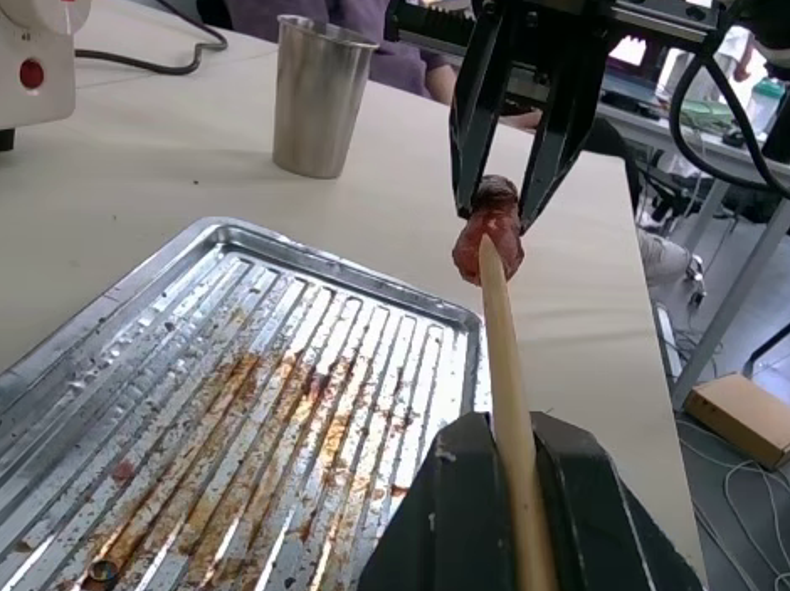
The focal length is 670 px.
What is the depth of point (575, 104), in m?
0.197
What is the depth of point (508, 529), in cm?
6.8
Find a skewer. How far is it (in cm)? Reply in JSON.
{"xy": [508, 408], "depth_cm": 9.2}
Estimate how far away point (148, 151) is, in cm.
40.5
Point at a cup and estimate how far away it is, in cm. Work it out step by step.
Location: (320, 96)
Edges: (290, 171), (329, 23)
Size in the image = √((329 − 290)² + (171 − 23)²) = 153 px
True size ≈ 10.1 cm
Depth = focal length × true size / size in the image = 670 × 10.1 / 153 = 44.2 cm
